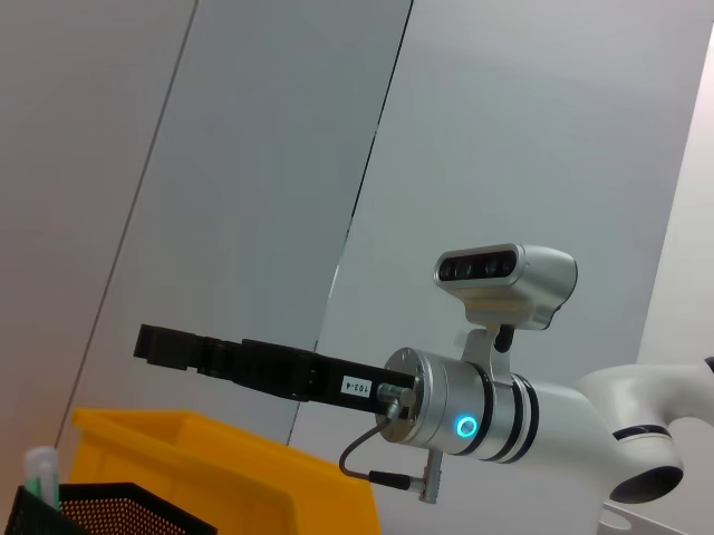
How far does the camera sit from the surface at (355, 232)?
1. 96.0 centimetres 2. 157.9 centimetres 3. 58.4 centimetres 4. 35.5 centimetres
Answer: 1.
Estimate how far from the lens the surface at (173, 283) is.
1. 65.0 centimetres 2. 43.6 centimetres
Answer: 1.
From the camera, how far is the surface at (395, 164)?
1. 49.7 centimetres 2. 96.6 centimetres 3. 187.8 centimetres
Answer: 2.
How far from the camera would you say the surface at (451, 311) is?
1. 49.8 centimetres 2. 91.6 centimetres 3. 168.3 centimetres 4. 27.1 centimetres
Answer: 2.
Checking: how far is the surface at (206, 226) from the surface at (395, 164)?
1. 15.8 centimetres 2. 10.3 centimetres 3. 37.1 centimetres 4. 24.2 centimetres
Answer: 3.
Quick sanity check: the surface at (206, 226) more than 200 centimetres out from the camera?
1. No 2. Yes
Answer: 1.
